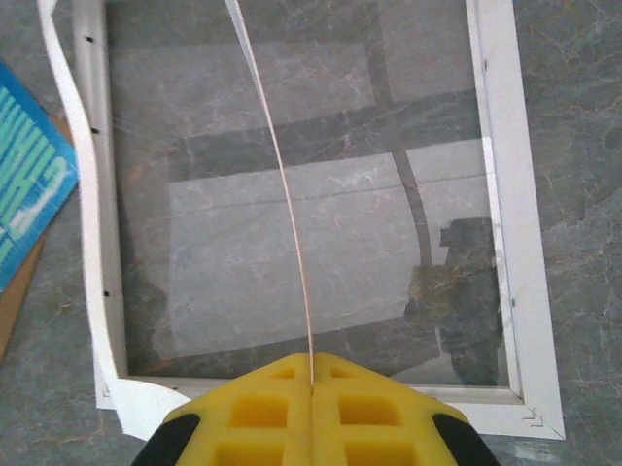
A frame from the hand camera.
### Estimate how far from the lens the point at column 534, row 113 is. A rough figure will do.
About 24 centimetres

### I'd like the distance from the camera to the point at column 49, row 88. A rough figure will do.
About 38 centimetres

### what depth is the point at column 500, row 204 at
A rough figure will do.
About 23 centimetres

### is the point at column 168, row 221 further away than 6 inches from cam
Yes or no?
Yes

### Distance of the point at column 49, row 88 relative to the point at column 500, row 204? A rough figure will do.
About 43 centimetres

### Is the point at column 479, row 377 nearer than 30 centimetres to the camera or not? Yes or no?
Yes

